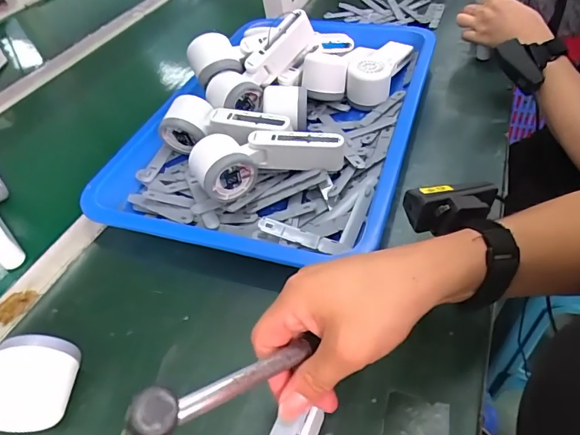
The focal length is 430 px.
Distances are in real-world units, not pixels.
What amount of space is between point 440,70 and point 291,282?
48.3cm

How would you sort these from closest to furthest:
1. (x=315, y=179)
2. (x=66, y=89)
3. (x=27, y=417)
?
1. (x=27, y=417)
2. (x=315, y=179)
3. (x=66, y=89)

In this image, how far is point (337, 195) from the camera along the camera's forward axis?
1.473ft

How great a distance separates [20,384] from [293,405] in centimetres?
21.1

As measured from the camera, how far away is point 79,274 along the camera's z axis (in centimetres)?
45.3

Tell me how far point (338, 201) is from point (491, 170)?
18.3cm

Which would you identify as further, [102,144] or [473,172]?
[102,144]

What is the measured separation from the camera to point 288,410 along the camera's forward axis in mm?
277

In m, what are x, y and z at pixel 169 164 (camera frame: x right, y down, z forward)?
(-0.149, -0.068, 0.552)

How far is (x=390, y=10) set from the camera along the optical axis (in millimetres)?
784

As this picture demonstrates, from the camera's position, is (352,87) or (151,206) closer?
(151,206)

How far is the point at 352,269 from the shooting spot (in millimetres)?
275

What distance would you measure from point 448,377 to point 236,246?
0.693 feet

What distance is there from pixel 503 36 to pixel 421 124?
0.193m

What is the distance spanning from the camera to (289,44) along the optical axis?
0.558 meters

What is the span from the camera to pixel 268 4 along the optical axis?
2.679 ft

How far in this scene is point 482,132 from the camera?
51.9 centimetres

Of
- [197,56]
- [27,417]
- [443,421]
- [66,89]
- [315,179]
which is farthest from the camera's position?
[66,89]

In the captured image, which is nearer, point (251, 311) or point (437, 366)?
point (437, 366)

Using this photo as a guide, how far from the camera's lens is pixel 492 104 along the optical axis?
0.547 metres

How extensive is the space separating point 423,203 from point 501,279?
75mm

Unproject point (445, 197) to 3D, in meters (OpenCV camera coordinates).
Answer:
(0.116, -0.015, 0.311)

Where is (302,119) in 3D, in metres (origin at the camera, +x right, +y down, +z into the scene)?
(0.017, -0.131, 0.562)
